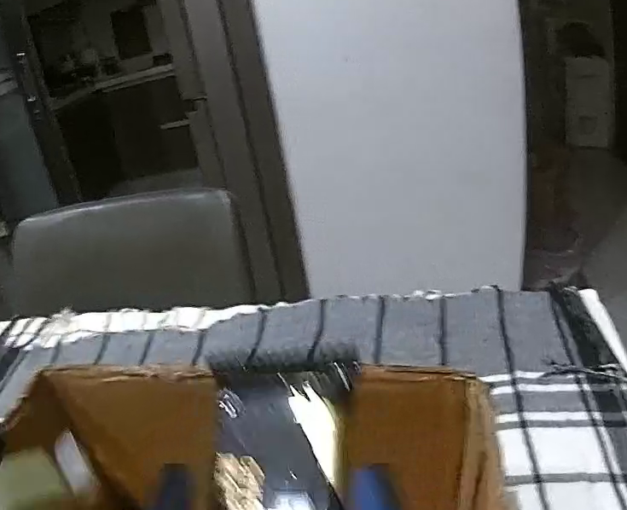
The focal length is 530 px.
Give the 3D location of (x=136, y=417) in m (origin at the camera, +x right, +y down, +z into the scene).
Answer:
(-0.095, 0.086, 0.262)

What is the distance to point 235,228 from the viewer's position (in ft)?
2.023

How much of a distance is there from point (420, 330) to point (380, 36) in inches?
33.67

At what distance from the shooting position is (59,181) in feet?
4.983

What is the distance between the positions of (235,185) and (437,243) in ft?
2.028

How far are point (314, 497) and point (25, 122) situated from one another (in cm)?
166.6

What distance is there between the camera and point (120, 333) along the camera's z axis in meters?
0.564

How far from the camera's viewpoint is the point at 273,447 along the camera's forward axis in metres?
0.120

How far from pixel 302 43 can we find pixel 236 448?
1.168 meters

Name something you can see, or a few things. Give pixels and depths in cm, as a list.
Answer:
- checked cloth (583, 474): 31.6 cm

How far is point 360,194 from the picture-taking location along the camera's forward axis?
1.328m

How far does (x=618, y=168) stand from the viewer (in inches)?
106.31

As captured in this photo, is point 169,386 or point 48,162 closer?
point 169,386

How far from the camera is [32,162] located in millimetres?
1505

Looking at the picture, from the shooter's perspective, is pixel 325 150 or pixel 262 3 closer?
pixel 262 3

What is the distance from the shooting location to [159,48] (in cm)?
345.4

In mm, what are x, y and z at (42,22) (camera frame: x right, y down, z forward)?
(-1904, -1778, 3211)

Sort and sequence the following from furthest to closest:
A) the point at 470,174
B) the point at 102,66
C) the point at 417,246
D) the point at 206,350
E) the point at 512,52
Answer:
1. the point at 102,66
2. the point at 417,246
3. the point at 470,174
4. the point at 512,52
5. the point at 206,350
